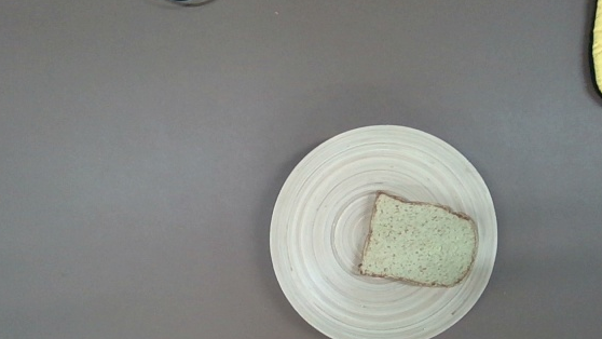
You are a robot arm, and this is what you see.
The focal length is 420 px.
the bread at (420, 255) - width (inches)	5.5
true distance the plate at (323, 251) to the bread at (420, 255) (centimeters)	13.1
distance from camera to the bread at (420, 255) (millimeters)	562
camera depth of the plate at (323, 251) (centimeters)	58.7
